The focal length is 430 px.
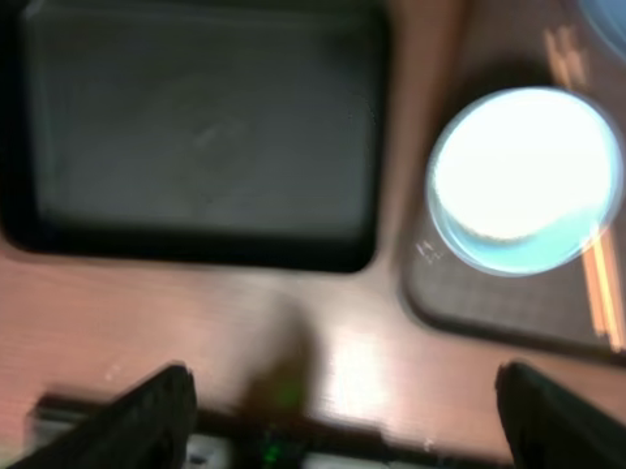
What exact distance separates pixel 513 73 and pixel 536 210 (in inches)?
3.98

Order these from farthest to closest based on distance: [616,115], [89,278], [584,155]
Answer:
1. [89,278]
2. [616,115]
3. [584,155]

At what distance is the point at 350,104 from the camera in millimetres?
308

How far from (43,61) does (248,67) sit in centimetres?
14.8

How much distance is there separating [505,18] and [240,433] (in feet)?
1.278

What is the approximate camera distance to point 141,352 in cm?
36.8

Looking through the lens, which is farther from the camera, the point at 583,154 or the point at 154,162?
the point at 154,162

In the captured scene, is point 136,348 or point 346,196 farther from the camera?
point 136,348

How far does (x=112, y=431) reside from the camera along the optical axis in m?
0.069

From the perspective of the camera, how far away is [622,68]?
0.289 meters

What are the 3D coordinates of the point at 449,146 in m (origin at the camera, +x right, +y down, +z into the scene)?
(0.093, -0.060, 0.283)

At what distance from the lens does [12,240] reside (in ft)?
1.103

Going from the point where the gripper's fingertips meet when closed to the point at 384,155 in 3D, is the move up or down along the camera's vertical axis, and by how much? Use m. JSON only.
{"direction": "up", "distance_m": 0.093}

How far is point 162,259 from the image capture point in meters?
0.341

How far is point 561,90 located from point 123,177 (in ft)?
1.091

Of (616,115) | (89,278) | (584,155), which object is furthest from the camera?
(89,278)

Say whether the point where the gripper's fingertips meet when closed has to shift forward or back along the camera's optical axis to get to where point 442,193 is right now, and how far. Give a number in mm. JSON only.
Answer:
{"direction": "forward", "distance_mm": 210}

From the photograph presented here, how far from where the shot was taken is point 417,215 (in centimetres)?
32.2

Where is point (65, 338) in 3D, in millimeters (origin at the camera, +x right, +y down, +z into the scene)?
(-206, 87, 368)

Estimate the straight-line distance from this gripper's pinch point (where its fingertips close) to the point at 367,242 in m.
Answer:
0.239

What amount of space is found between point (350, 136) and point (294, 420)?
0.248 meters

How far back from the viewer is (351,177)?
0.320 meters

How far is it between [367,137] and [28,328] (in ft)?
1.052

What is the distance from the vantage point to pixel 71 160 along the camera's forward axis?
33.2cm

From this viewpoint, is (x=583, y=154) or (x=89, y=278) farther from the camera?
(x=89, y=278)

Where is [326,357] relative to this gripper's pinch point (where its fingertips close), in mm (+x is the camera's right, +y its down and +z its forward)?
(6, 70, 264)

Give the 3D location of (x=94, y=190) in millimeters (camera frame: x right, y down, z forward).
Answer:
(-167, -34, 336)
